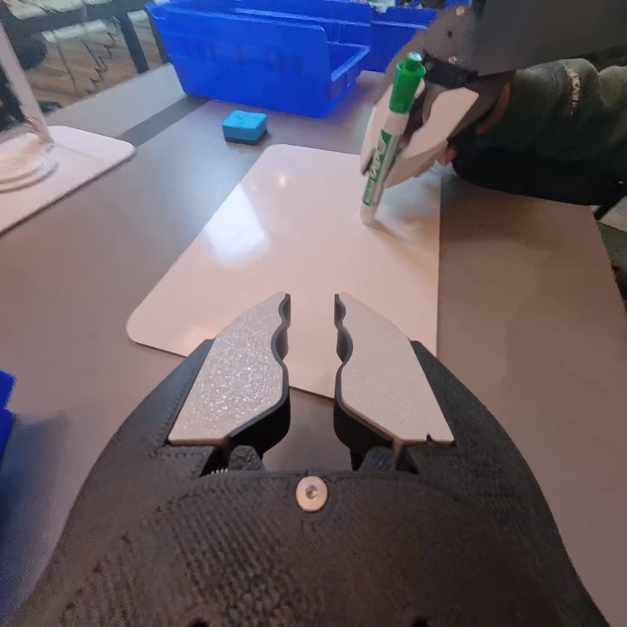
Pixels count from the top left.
From where the camera is, is pixel 278,265 the more distant one compared to pixel 533,428?
A) Yes
B) No
A
Can you tell if pixel 256,41 is closer to the camera than pixel 245,183?
A) Yes
B) No
B
how far apart pixel 533,428 and pixel 256,41
A) 33 inches
B) 21 inches
C) 8 inches
D) 13 inches
B
Order pixel 267,32 and pixel 374,375 by distance to the camera: which is closest?
A) pixel 374,375
B) pixel 267,32
A
